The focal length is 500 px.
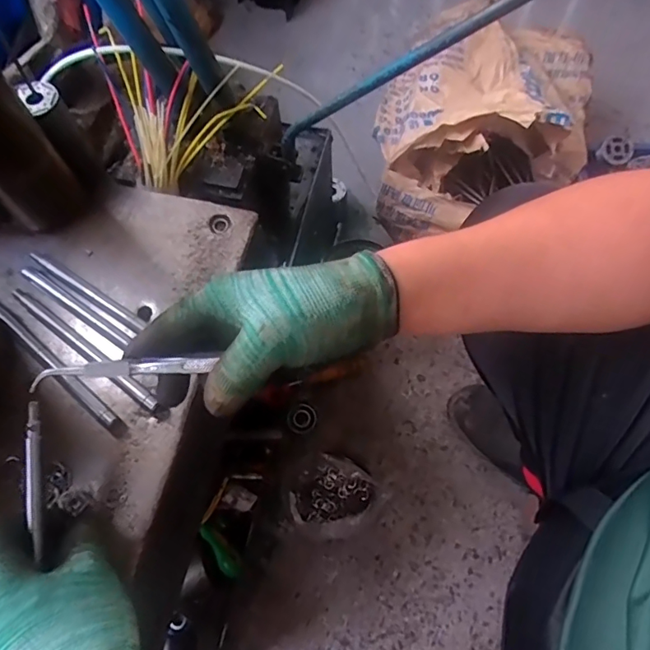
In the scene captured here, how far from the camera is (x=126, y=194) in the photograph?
1.520ft

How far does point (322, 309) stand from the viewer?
288 mm

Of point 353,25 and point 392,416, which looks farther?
point 353,25

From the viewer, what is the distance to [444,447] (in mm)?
796

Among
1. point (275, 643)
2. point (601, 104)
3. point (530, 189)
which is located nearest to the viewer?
point (530, 189)

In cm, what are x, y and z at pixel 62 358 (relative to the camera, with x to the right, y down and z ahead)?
(-20.8, 2.6, 39.5)

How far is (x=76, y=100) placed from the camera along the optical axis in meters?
0.680

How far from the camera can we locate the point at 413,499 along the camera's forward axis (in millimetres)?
770

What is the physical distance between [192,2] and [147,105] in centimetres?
78.6

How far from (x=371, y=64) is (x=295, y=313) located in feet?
3.621

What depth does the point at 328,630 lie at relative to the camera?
69.8cm

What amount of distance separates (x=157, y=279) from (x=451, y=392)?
563mm

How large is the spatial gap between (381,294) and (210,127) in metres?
0.366

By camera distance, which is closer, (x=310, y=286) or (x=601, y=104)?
(x=310, y=286)

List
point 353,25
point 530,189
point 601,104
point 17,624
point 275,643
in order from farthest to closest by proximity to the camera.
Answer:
point 353,25, point 601,104, point 275,643, point 530,189, point 17,624

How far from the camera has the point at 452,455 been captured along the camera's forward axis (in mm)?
791

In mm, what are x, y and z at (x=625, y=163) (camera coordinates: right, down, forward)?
(491, -264, 807)

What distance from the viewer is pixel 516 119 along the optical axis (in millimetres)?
730

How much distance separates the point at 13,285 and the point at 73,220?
7.5 cm

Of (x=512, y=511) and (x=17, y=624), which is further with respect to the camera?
(x=512, y=511)

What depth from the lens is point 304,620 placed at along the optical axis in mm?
705

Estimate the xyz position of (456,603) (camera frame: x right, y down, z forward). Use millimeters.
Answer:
(188, 400, 711)

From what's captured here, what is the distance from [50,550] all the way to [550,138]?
818 mm
